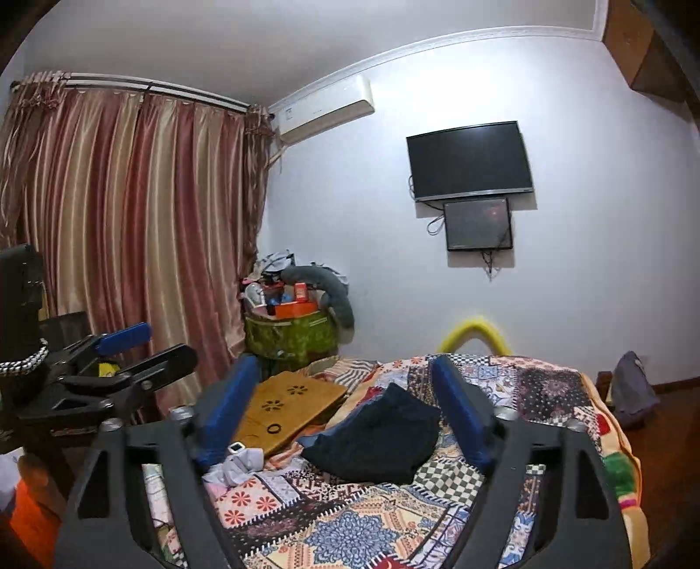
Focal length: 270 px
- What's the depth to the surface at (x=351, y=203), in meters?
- Roughly 1.837 m
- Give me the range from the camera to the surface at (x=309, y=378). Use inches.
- Roughly 42.4 in
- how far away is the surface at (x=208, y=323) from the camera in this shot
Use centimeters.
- Roughly 167.6 cm
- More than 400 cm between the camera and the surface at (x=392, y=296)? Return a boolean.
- False
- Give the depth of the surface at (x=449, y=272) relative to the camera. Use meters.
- Roughly 1.543 m
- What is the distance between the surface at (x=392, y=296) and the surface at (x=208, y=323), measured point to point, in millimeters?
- Roughly 1254 mm
